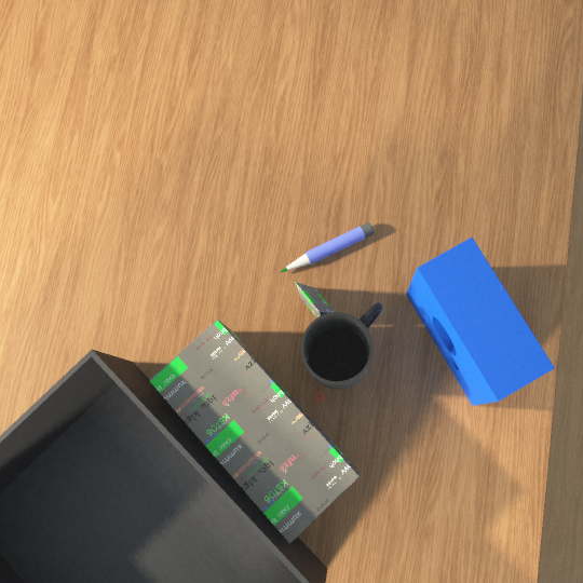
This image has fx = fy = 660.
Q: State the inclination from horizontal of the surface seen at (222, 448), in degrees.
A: 0°
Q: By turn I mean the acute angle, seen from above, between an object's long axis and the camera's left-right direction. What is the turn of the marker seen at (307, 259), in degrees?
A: 25°
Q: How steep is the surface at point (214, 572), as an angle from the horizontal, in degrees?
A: 0°
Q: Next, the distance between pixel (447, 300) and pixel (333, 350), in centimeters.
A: 18.6 centimeters
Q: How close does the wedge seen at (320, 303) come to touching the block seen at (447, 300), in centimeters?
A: 9.0 centimeters
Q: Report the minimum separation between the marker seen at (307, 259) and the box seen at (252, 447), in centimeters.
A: 9.4 centimeters
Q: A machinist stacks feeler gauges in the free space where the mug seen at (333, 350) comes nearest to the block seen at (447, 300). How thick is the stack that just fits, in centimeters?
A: 4.0 centimeters
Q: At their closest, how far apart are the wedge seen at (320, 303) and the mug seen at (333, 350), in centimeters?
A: 0.6 centimeters
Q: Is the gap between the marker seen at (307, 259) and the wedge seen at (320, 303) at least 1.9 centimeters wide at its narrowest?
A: Yep
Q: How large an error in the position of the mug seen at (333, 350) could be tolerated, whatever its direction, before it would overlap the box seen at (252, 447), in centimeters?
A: 3.5 centimeters
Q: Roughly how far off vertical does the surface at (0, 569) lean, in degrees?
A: 0°
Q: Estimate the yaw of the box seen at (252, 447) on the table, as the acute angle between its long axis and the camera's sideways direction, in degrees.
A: 48°
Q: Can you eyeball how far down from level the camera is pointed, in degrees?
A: 77°
